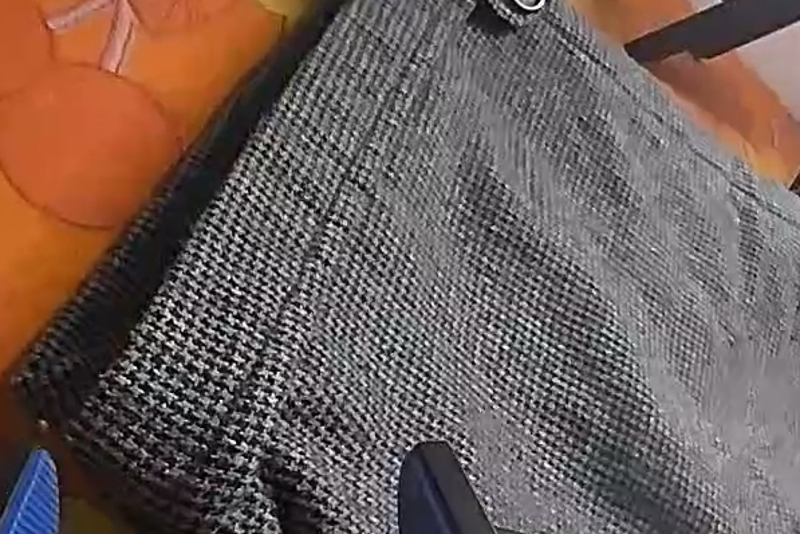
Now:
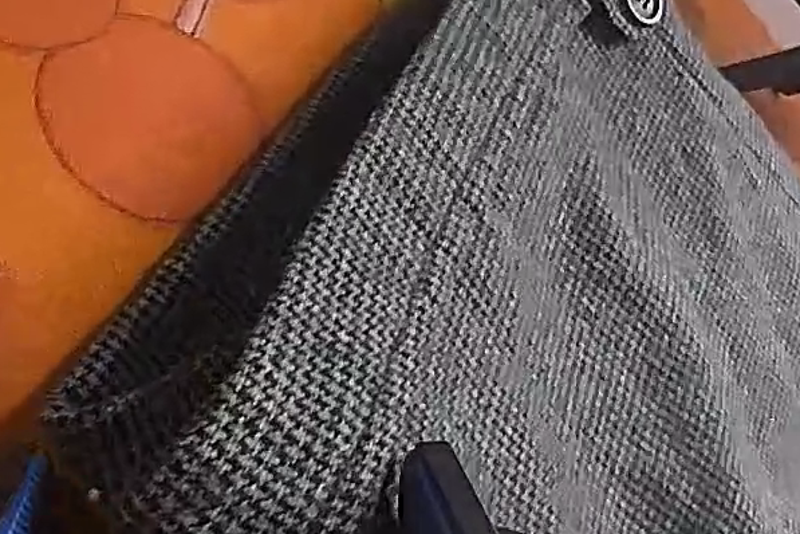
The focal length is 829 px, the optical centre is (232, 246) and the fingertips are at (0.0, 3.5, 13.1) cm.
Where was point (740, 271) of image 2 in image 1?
[647, 224]
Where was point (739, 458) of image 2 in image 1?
[653, 386]
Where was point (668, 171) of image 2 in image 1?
[565, 140]
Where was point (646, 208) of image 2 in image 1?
[544, 175]
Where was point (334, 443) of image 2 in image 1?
[229, 369]
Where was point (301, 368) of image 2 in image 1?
[198, 315]
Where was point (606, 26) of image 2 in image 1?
[492, 18]
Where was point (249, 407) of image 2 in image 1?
[155, 346]
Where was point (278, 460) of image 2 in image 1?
[182, 384]
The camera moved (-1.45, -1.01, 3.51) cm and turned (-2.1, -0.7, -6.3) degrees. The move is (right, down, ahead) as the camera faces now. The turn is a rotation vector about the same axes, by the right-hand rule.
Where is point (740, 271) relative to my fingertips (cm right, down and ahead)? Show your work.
In image 1: (647, 224)
Lens distortion: too large to triangulate
Estimated depth ≈ 22.7 cm
Right of the camera ≈ 16.1 cm
Down from the camera ≈ 0.8 cm
Offset = (right, down, depth) − fingertips = (16.1, 0.8, 22.7) − (0.0, 3.5, 13.1) = (16.1, -2.7, 9.6) cm
Is that point where the fingertips would close? no
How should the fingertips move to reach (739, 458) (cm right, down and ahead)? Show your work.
In image 1: (653, 386)
Lens distortion: too large to triangulate
Estimated depth ≈ 18.6 cm
Right of the camera ≈ 13.5 cm
Down from the camera ≈ 5.6 cm
Offset = (right, down, depth) − fingertips = (13.5, 5.6, 18.6) − (0.0, 3.5, 13.1) = (13.5, 2.1, 5.5) cm
Is that point where the fingertips would close? no
